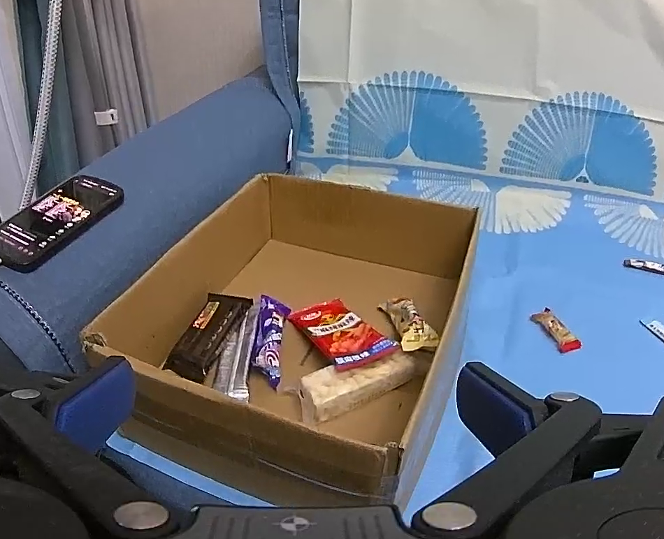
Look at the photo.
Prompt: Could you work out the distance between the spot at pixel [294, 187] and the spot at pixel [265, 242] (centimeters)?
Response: 9.1 centimeters

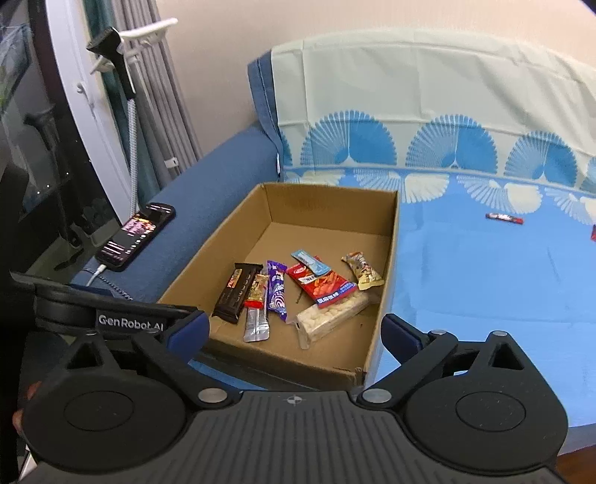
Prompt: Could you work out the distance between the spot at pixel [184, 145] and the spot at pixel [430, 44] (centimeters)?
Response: 95.9 centimeters

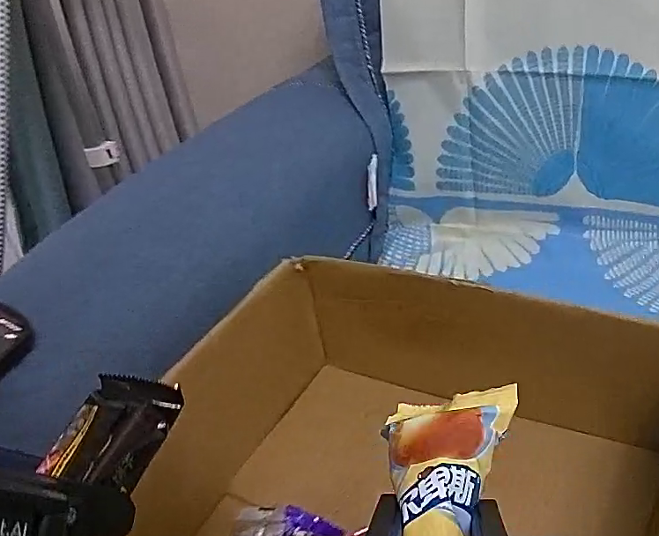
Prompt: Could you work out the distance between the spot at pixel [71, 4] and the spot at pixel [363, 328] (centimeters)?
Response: 72.0 centimeters

